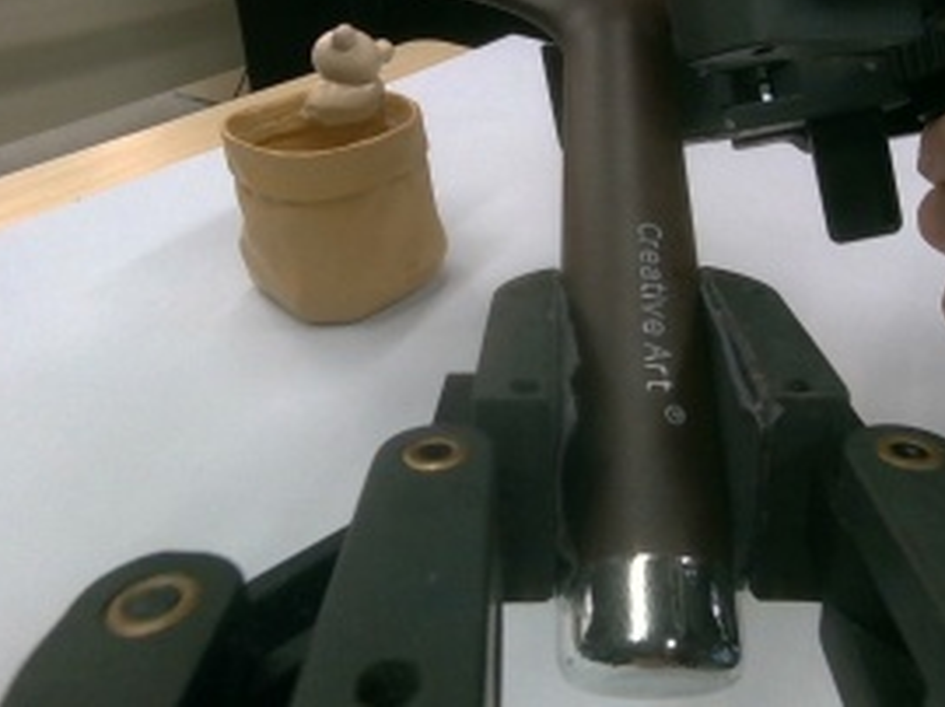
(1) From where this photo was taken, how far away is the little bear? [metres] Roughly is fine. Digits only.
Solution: 0.31
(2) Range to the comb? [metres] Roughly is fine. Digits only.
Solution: 0.09
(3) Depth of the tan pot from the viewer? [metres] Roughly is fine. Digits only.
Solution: 0.28
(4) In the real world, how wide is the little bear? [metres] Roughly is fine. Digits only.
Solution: 0.03
